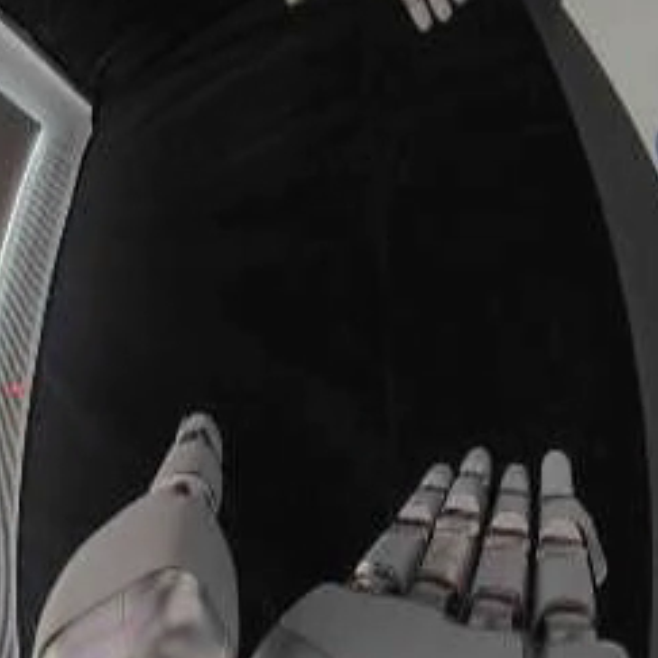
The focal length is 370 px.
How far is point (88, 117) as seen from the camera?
4.665ft

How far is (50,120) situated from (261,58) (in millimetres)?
1008

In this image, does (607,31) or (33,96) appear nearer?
(607,31)

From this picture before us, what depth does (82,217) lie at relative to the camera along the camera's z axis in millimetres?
1290

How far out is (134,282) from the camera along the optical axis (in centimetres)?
106.8

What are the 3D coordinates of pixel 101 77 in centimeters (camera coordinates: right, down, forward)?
(-108.4, -100.0, 144.8)

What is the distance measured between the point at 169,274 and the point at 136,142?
59.4 cm

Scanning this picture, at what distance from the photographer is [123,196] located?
1.210 metres

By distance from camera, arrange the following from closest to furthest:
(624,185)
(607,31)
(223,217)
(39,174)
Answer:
(607,31)
(624,185)
(223,217)
(39,174)

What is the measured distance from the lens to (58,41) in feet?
3.996

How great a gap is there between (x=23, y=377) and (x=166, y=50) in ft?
4.105

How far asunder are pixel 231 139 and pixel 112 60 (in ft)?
3.111

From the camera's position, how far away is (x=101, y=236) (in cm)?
120.1

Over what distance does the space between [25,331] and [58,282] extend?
204mm

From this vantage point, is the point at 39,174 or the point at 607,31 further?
the point at 39,174

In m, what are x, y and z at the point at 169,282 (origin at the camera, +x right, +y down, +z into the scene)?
(-0.460, -0.113, 1.007)

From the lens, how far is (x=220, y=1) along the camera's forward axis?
1.253m

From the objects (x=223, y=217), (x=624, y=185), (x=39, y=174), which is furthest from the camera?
(x=39, y=174)

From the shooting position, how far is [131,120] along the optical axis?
52.21 inches

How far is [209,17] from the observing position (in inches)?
51.33

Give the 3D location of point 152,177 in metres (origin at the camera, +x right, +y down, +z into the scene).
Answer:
(-0.608, -0.433, 1.170)

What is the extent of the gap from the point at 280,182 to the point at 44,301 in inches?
42.39

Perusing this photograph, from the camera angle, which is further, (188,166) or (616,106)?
(188,166)
